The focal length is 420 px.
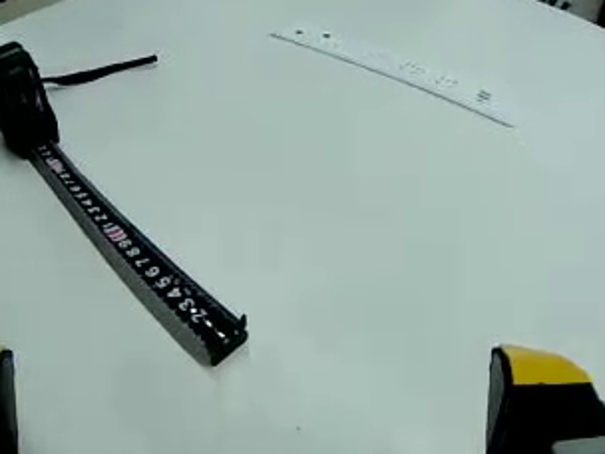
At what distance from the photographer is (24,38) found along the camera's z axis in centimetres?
47.3

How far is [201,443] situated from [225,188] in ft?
0.56

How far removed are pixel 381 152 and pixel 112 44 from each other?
0.36m

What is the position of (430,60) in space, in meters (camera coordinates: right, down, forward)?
(0.152, -0.185, 0.442)

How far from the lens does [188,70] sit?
0.40 metres

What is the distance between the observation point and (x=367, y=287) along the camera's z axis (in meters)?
0.24

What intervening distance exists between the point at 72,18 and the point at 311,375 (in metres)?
0.62

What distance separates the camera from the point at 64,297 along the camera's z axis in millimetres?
215

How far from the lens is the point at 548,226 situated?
0.28 meters

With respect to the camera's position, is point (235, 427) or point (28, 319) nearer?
point (235, 427)

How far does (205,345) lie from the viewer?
7.61 inches

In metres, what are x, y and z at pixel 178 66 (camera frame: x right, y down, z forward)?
(-0.130, -0.167, 0.407)

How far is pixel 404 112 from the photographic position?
0.36 metres

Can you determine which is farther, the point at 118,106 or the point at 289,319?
the point at 118,106

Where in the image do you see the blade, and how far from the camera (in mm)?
(136, 247), 231 mm

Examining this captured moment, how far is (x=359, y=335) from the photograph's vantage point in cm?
21.6

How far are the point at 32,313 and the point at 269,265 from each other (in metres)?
0.14

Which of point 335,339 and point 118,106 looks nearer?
point 335,339
